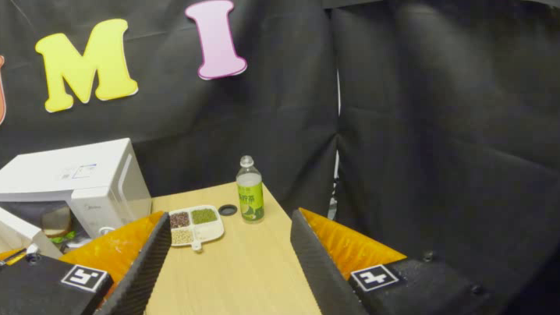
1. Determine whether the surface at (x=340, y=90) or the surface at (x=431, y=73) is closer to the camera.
The surface at (x=431, y=73)
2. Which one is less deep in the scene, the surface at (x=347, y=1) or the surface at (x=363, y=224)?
The surface at (x=347, y=1)
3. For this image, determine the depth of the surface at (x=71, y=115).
61.4 centimetres
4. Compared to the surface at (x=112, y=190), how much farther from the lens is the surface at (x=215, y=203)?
33.7 centimetres
